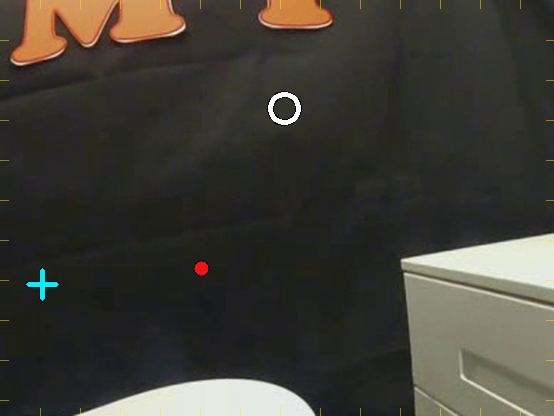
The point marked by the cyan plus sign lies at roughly 0.941 meters from the camera.
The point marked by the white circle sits 0.967 meters from the camera.
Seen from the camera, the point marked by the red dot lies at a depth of 0.977 meters.
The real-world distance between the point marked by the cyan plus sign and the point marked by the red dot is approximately 0.379 meters.
